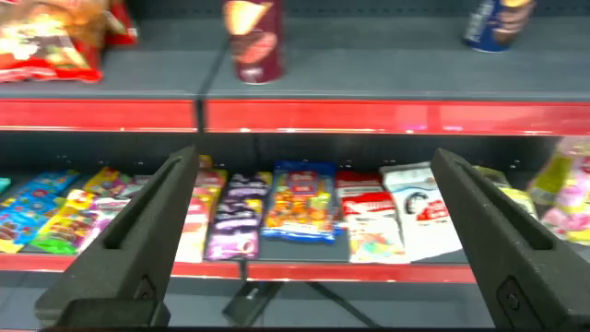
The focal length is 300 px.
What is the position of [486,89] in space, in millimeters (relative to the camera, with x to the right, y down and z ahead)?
(238, -101, 374)

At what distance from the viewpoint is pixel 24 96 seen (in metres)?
0.398

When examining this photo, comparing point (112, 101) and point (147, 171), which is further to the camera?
point (147, 171)

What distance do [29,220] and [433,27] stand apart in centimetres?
103.1

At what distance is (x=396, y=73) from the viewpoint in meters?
0.413

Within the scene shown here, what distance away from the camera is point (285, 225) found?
0.690 meters

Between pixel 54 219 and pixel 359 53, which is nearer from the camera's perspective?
pixel 359 53

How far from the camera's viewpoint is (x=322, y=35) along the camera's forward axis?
1.697 feet

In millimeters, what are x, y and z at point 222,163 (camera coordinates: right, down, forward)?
(-203, -22, 852)

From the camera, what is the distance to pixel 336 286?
3.349ft

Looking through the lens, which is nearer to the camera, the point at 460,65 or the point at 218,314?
the point at 460,65

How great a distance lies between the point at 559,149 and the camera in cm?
66.4

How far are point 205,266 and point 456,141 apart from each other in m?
0.698

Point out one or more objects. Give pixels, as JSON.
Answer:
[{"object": "shallow lengthwise groove", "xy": [139, 212]}]

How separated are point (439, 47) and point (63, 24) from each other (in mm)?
549

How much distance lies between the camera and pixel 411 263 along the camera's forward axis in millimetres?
664

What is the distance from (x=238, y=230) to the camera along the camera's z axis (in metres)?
0.702

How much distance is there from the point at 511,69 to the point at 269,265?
555 millimetres
